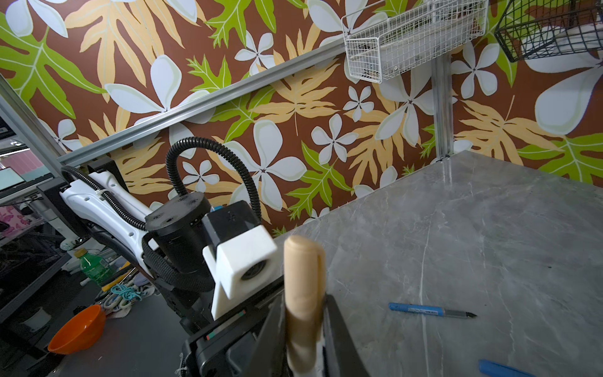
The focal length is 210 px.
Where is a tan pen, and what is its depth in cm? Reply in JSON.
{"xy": [304, 253], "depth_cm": 7.6}
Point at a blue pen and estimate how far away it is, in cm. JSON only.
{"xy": [434, 310], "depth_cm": 33.6}
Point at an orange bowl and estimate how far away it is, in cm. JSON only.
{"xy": [80, 333], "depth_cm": 52.2}
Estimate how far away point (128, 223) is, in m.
0.29
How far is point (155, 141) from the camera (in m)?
0.54
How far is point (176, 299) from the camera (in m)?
0.24
